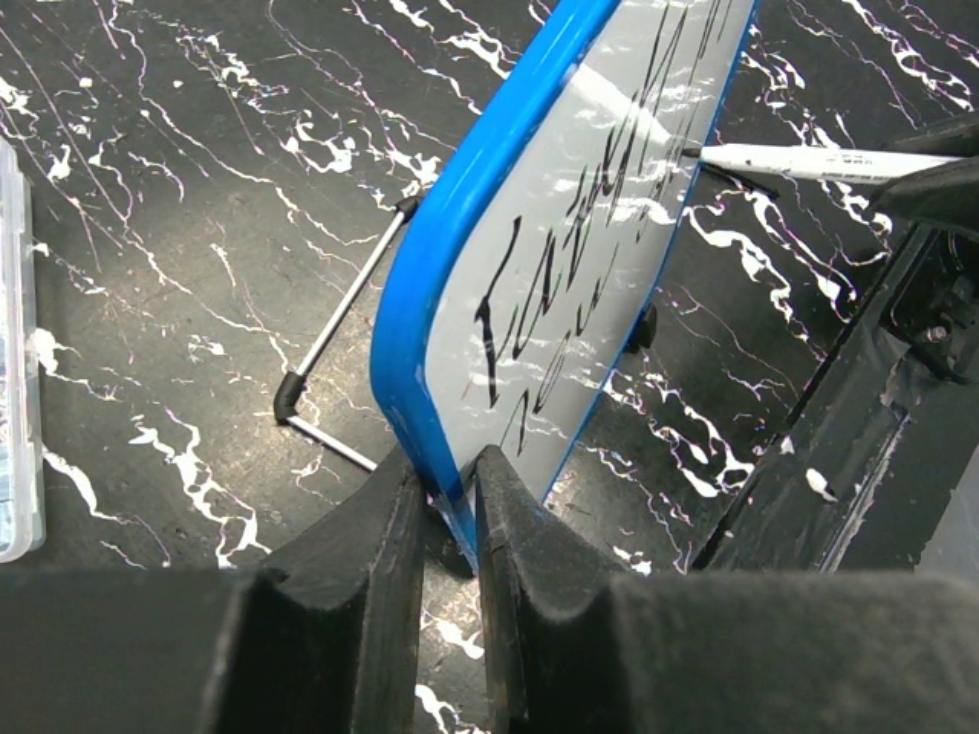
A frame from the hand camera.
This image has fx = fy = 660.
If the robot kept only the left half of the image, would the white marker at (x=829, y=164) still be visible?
No.
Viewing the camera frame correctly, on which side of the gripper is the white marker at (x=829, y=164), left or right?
Right.
